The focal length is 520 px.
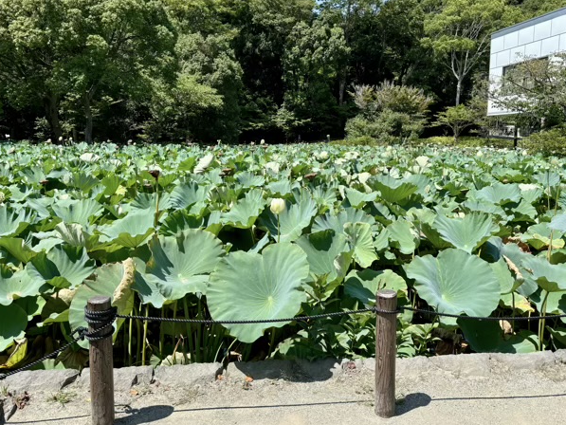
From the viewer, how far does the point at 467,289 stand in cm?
237

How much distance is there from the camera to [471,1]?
31.6m

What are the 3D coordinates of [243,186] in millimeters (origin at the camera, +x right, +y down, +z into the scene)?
(-337, -222, 4386)

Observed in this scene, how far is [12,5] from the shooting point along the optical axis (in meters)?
17.1

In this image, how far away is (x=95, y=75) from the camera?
1736 centimetres

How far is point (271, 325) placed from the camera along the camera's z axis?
6.95 ft

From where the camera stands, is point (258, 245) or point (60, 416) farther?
point (258, 245)

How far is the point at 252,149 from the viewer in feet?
37.0

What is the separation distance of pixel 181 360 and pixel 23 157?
639cm

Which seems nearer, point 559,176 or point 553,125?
point 559,176

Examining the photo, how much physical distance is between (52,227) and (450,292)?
231 centimetres

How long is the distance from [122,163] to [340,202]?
383cm

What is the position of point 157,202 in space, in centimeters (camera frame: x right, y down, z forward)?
(-78, -6, 322)

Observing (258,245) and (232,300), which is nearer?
(232,300)

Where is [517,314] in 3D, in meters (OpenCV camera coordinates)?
(1.30, 0.57, 2.85)

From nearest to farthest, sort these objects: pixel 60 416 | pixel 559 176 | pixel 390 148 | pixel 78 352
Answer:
pixel 60 416
pixel 78 352
pixel 559 176
pixel 390 148

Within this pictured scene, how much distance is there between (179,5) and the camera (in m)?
27.3

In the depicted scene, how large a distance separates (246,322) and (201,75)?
1013 inches

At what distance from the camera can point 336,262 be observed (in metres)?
2.36

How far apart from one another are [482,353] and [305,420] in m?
0.95

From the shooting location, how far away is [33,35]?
16569 millimetres

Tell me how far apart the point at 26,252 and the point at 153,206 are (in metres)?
1.05

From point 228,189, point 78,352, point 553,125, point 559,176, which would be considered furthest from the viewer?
point 553,125
